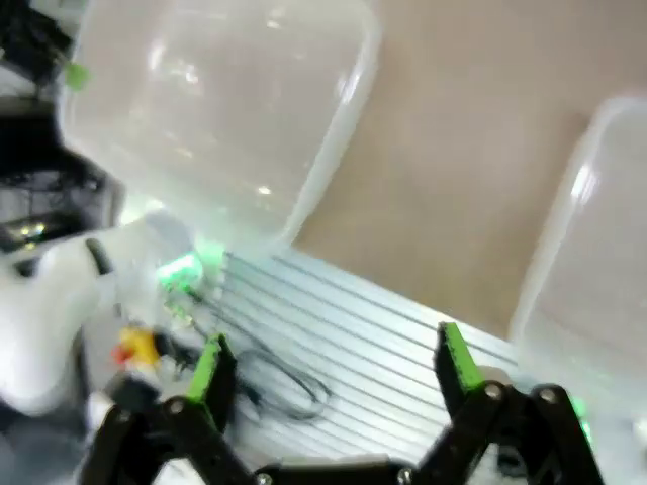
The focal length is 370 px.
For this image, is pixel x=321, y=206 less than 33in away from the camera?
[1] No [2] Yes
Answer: [2] Yes
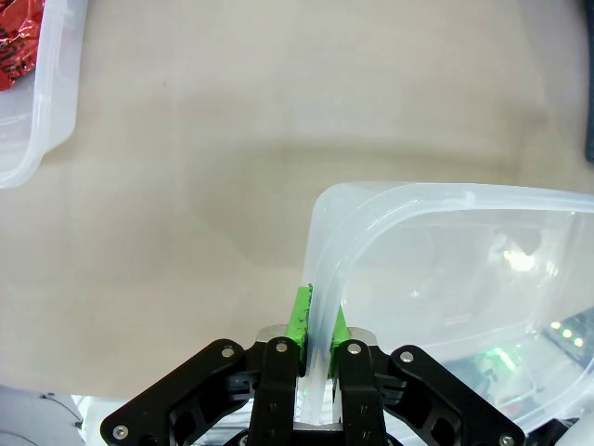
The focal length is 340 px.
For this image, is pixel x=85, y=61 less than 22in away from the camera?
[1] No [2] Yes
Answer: [2] Yes
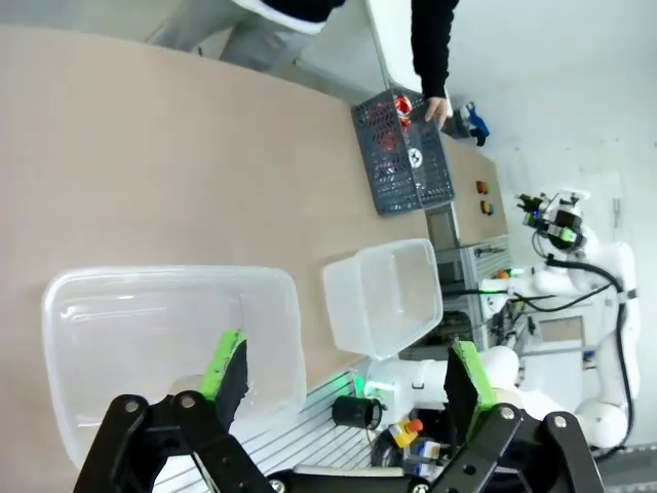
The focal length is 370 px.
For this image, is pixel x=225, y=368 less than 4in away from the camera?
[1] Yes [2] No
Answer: [2] No
